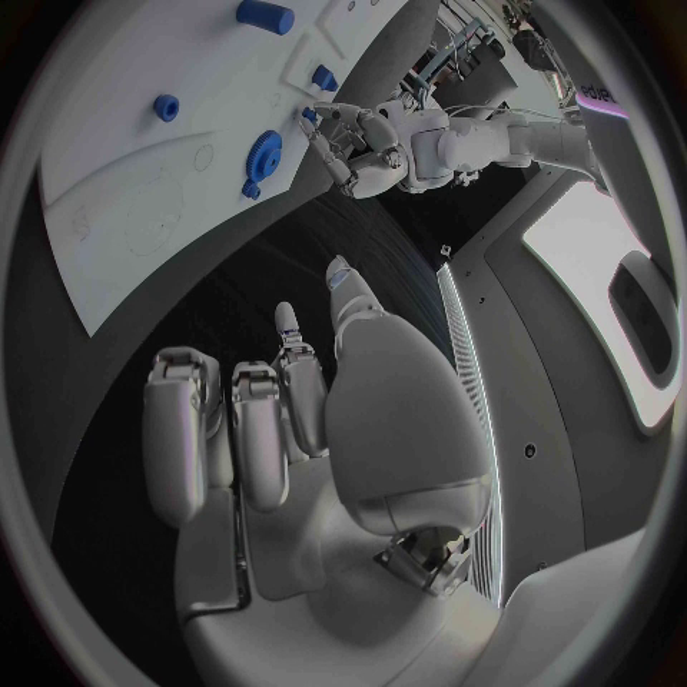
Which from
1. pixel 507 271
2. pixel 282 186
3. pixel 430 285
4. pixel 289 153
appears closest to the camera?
pixel 289 153

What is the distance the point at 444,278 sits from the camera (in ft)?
8.865

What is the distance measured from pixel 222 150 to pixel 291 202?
347mm

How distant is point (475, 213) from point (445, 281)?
95.0 cm

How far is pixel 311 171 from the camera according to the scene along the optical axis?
1.411ft

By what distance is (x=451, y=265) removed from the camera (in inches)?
103.80

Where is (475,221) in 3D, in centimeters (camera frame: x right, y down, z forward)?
(201.4, -142.2, 219.1)

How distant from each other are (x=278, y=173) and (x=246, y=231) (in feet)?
0.352

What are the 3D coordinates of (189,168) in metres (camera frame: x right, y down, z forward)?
(-0.133, -0.125, 0.116)

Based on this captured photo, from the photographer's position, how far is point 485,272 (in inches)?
78.09

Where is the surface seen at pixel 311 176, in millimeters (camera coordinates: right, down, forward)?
(-74, -366, 457)

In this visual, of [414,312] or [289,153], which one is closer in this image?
[289,153]

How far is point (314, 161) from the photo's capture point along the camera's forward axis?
403mm

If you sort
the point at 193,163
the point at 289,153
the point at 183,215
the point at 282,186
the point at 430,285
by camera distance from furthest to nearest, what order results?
the point at 430,285 → the point at 282,186 → the point at 289,153 → the point at 183,215 → the point at 193,163

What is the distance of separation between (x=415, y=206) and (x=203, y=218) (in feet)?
8.978

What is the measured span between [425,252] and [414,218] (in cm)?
52.1

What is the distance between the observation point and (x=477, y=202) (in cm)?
201.1

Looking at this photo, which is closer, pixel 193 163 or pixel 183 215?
pixel 193 163

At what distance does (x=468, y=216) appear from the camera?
218.0cm

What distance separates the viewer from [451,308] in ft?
7.790

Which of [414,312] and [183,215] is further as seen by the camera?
[414,312]

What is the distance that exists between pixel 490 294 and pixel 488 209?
44.66 inches

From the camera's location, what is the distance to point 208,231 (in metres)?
0.217
